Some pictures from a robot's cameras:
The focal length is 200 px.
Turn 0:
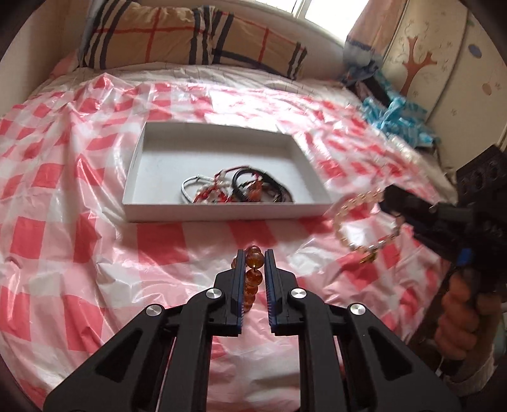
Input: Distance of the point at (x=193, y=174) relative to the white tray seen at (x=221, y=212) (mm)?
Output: Approximately 90 mm.
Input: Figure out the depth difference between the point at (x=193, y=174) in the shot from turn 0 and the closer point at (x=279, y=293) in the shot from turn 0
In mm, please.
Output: By about 202 mm.
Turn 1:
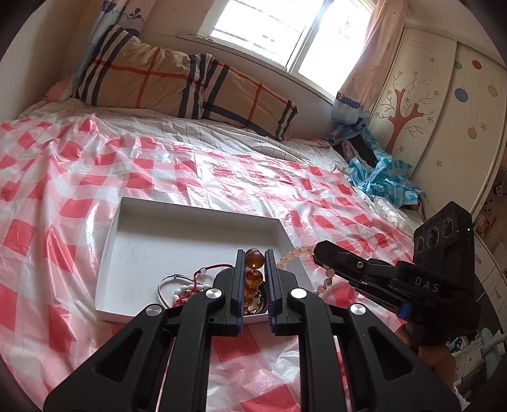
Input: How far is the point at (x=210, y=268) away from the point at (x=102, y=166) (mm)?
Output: 371 mm or so.
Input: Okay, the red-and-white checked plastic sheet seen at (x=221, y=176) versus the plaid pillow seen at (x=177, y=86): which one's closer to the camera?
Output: The closer one is the red-and-white checked plastic sheet.
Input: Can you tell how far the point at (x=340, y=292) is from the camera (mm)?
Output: About 307 mm.
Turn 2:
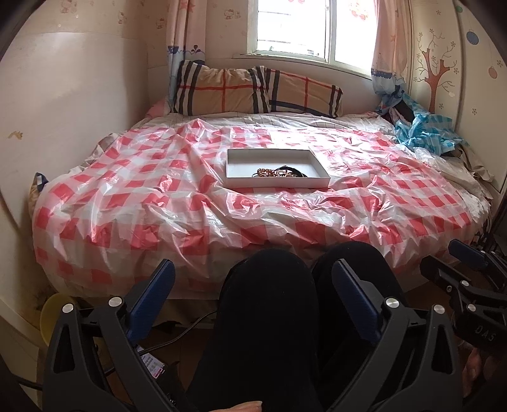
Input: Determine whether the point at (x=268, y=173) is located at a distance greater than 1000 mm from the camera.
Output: No.
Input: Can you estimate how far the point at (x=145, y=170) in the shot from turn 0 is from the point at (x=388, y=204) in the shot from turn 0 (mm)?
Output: Roughly 299 mm in a straight line.
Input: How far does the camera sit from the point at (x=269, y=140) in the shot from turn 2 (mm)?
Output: Roughly 839 mm.
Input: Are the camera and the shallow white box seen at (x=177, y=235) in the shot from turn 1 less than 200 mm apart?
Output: No.
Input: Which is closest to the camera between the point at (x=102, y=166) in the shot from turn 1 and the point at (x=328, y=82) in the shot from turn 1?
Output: Going with the point at (x=102, y=166) in the shot from turn 1.
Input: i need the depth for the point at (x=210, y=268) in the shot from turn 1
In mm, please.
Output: Its depth is about 262 mm.
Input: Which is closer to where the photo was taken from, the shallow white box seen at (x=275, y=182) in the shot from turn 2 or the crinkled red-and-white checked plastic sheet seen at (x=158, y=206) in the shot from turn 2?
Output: The crinkled red-and-white checked plastic sheet is in front.
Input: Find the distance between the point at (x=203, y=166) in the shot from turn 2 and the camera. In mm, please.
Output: The point at (x=203, y=166) in the shot from turn 2 sits about 551 mm away.
